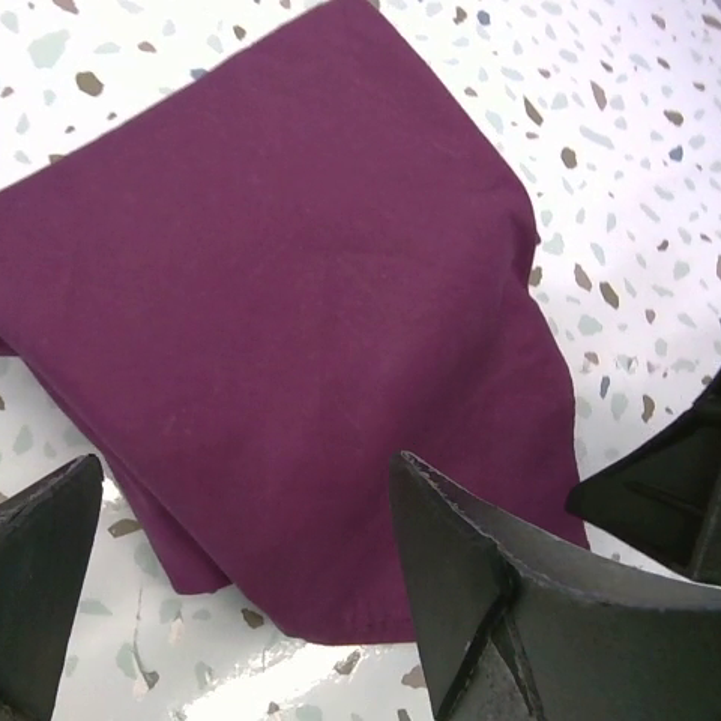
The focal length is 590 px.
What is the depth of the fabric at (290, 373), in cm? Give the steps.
Real size ≈ 25.5 cm
Edge pixels: (146, 113), (398, 567)
Size in pixels = √((398 - 146)² + (567 - 113)²) = 519 px
Depth = focal length · real size / size in pixels = 590 · 25.5 / 519 = 29.0 cm
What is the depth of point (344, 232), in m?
0.290
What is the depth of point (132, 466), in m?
0.233
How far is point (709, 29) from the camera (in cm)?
53.7
